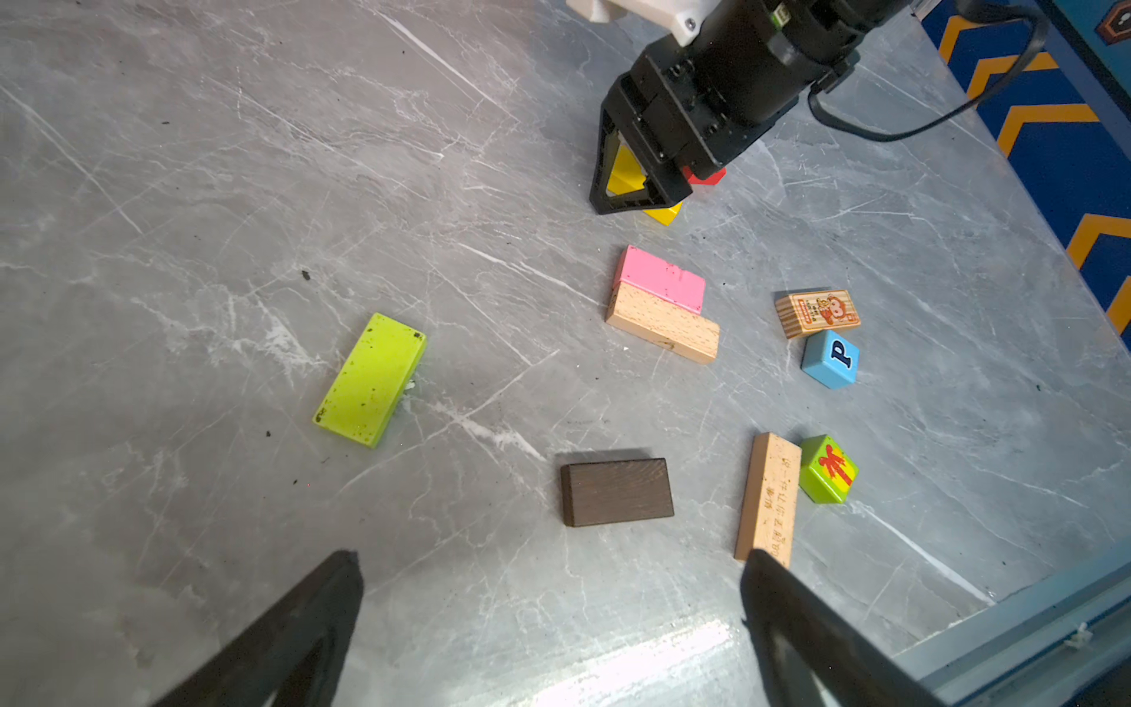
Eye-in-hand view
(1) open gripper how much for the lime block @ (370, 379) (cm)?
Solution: Around 3.2cm
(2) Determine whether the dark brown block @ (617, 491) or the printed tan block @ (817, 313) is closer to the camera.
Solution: The dark brown block
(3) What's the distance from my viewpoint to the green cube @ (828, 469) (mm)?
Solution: Around 249mm
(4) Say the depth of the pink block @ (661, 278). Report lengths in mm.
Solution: Around 272mm
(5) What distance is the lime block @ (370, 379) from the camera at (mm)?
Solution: Around 202mm
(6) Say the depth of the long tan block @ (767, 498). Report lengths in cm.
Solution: Around 23.8cm
